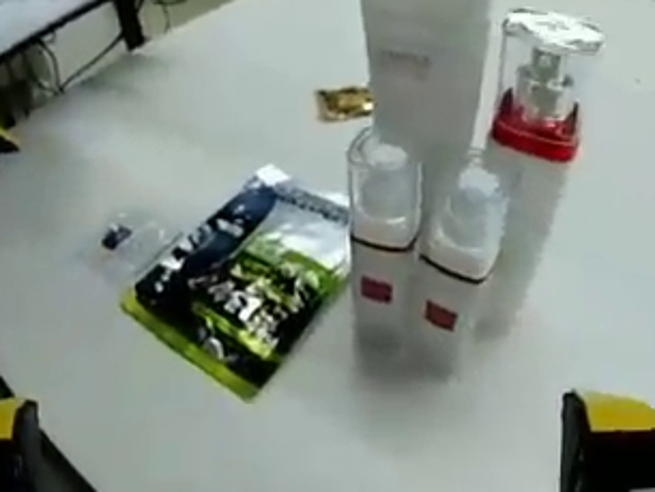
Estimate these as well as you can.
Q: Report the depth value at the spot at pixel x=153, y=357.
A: 9.9 in
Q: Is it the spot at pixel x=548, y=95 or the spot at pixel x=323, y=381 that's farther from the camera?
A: The spot at pixel x=323, y=381
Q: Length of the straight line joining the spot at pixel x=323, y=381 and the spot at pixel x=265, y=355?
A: 1.4 in
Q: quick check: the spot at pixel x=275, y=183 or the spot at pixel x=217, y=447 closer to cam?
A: The spot at pixel x=217, y=447
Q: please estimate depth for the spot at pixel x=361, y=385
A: 9.2 in
